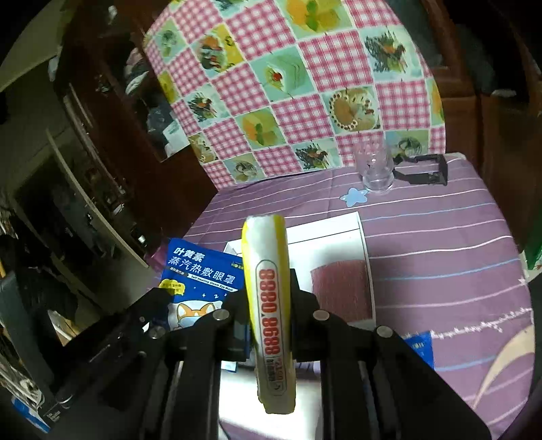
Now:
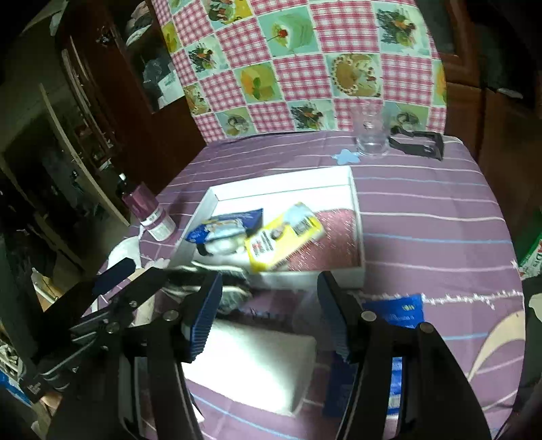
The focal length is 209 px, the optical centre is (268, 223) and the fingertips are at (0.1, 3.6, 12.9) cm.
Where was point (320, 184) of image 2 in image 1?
[332, 232]
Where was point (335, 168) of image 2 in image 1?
[344, 215]
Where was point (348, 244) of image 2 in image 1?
[360, 292]
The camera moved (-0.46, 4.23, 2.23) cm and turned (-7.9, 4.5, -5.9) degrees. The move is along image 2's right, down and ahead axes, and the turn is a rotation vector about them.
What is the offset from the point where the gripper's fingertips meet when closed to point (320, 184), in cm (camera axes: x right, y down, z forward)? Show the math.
In image 1: (332, 232)
Lens distortion: too large to triangulate
Depth ≈ 34.8 cm
Right of the camera ≈ 9.1 cm
Down from the camera ≈ -6.7 cm
From the fingertips = (right, down, depth) - fingertips = (9.1, -6.7, 34.8) - (0.1, 3.6, 12.9) = (9.0, -10.3, 21.9) cm
Between the fingers? no
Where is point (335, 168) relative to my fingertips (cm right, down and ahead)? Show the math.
In image 1: (344, 215)
Lens distortion: too large to triangulate
Depth ≈ 32.1 cm
Right of the camera ≈ 11.0 cm
Down from the camera ≈ -9.0 cm
From the fingertips = (right, down, depth) - fingertips = (11.0, -9.0, 32.1) - (0.1, 3.6, 12.9) = (10.9, -12.6, 19.2) cm
Between the fingers? no
